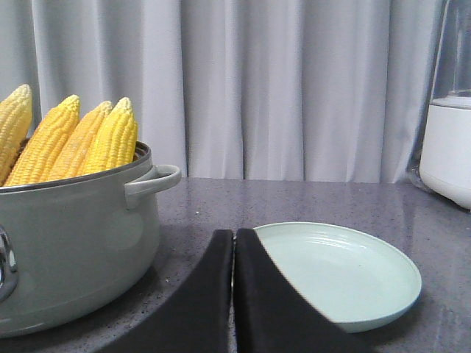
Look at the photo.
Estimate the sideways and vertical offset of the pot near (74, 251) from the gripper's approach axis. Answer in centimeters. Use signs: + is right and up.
-12.7, -9.5
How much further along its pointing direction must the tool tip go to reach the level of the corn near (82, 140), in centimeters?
28.8
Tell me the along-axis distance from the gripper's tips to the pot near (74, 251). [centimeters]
14.3
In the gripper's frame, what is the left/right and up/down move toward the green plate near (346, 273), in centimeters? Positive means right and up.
11.5, -17.6
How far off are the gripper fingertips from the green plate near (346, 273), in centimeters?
30.2
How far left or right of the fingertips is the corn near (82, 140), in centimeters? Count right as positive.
-17.0
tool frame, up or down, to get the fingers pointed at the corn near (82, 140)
down
